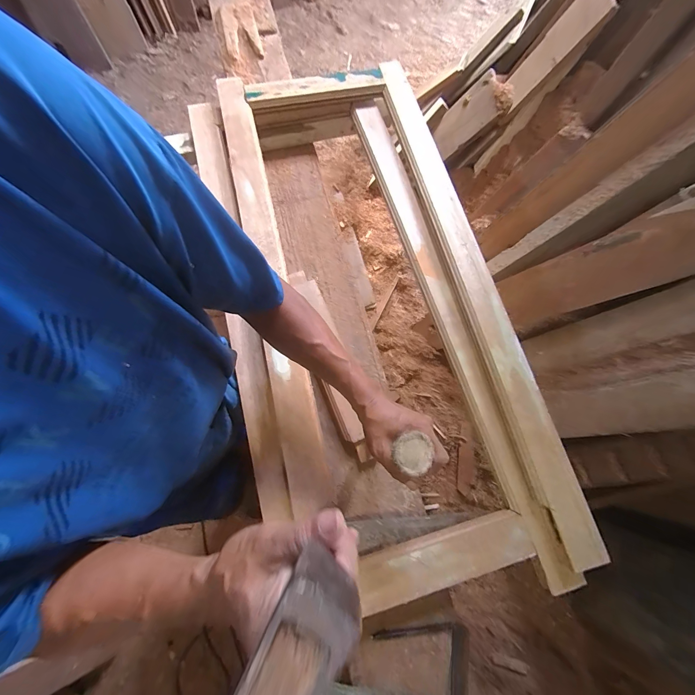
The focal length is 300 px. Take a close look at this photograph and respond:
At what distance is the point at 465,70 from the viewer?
49.65 inches

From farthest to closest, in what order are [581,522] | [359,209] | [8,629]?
[359,209], [581,522], [8,629]

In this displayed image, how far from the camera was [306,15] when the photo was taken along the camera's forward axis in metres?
1.889

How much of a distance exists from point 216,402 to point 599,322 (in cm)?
85.6

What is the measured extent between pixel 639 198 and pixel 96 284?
40.09 inches

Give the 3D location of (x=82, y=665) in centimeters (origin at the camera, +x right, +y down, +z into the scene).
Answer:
(-89.3, 107.4, 102.1)

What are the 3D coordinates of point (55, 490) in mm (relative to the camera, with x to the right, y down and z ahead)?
(-237, 116, 245)

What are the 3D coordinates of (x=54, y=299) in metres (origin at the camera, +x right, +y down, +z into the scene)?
(-0.188, -0.031, 0.194)

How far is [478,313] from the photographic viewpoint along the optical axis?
1.980 ft

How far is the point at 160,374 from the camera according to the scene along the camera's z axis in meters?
0.300

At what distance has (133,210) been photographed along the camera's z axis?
0.208 metres

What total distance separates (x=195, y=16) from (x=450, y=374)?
2.435m

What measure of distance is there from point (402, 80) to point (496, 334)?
2.289 ft

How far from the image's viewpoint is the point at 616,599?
79.9cm

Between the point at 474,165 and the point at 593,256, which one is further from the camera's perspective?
the point at 474,165

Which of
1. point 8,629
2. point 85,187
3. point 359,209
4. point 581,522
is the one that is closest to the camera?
point 85,187

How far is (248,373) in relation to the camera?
0.580 meters

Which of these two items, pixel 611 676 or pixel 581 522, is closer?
pixel 581 522

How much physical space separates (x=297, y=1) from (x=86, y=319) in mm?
2706

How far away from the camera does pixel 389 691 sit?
0.489m

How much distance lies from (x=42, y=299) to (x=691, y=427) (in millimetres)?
967

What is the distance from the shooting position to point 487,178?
115.4 cm
